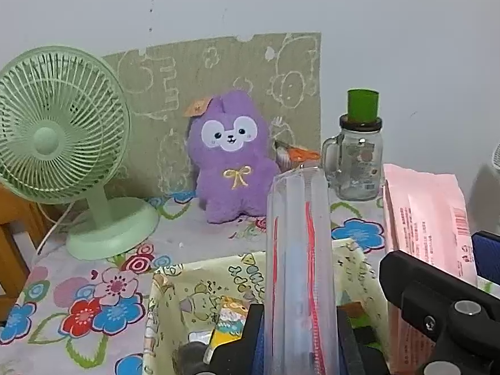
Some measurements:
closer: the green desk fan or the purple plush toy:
the green desk fan
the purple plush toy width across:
11.8 cm
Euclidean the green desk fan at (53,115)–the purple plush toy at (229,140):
27.8 cm
